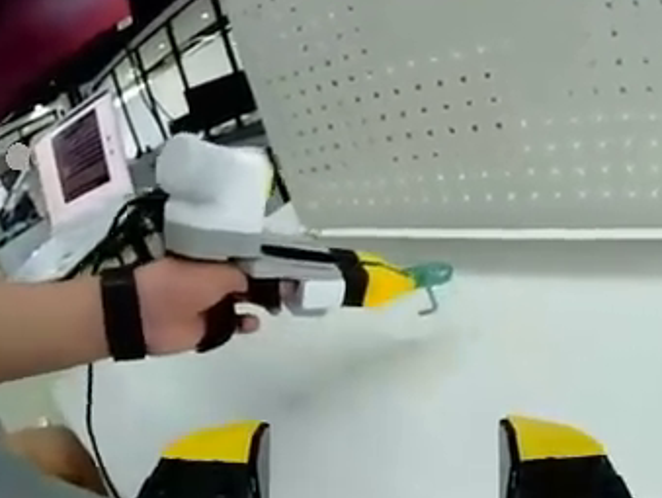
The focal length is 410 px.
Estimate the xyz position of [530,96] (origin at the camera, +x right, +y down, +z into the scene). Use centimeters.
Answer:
(18.3, -14.3, 33.4)

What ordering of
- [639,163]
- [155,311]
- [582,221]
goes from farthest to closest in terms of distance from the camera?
[582,221]
[639,163]
[155,311]

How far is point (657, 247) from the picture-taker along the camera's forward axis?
1.006 ft

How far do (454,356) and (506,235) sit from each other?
0.185m

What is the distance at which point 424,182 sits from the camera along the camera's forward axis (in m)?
0.456

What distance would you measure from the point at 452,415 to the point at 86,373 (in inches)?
18.45

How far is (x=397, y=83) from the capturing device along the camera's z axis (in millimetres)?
409

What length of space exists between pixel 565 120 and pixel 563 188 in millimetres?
72

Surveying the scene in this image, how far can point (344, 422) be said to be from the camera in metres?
0.285

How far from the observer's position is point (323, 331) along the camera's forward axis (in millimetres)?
399

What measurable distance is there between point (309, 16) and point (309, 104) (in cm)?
11.2

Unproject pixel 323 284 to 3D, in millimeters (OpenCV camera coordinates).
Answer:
(-5, 23, 267)

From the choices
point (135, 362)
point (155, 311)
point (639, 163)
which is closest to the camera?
point (155, 311)

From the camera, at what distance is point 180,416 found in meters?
0.345

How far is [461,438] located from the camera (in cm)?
23.6

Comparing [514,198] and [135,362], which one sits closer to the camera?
[514,198]

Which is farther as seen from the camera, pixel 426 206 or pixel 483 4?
pixel 426 206

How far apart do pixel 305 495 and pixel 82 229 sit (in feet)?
2.372

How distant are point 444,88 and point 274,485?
382 mm

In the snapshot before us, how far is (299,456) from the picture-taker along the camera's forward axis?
0.884ft

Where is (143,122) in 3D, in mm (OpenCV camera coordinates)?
(-2631, -1695, 5098)

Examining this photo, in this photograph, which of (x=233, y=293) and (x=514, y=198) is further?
(x=514, y=198)

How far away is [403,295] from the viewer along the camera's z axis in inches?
15.89
